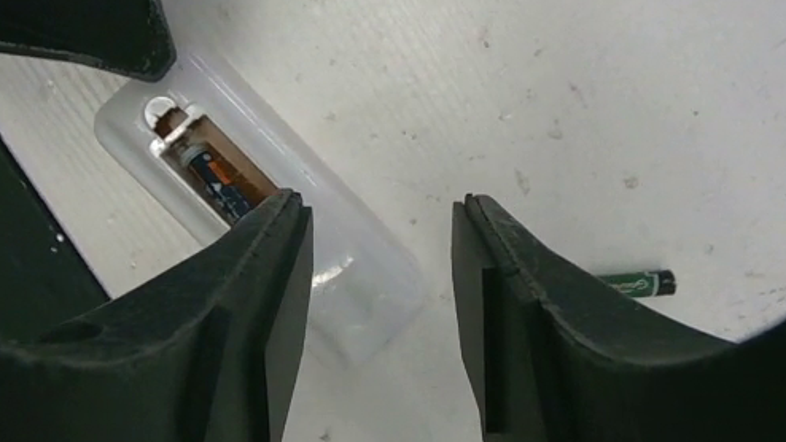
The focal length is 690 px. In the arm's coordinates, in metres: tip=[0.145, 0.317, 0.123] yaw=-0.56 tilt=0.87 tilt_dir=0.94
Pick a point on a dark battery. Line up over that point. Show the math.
Dark battery: pixel (204, 166)
Going straight down, the gripper lands at: (361, 162)
Offset right in the picture ≈ -0.056 m
Offset up in the picture ≈ 0.000 m
Picture right, in the arm's axes = (cos(yaw), sin(yaw)) = (cos(-0.56), sin(-0.56)) = (0.847, -0.531)
Picture up, in the arm's axes = (-sin(yaw), cos(yaw)) = (0.531, 0.847)
Move = offset right * picture right + offset up * picture up = -0.056 * (0.847, -0.531) + 0.000 * (0.531, 0.847) = (-0.047, 0.030) m
Target = tip + move = (0.145, 0.317) + (-0.047, 0.030) = (0.098, 0.347) m
Distance to move = sqrt((-0.047)^2 + 0.030^2) = 0.056 m
Lined up already (within 0.02 m)? 0.056 >= 0.02, so no
